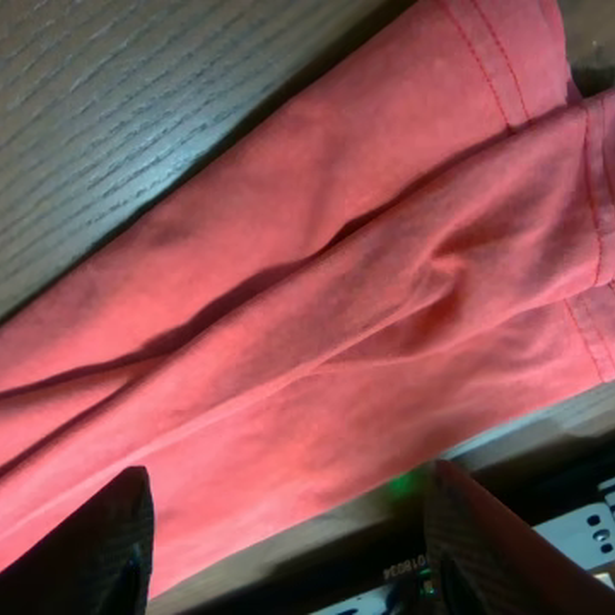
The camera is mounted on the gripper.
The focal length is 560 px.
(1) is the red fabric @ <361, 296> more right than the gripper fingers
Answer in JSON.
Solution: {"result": true}
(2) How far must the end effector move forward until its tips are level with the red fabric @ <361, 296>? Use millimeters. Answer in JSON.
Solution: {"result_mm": 100}
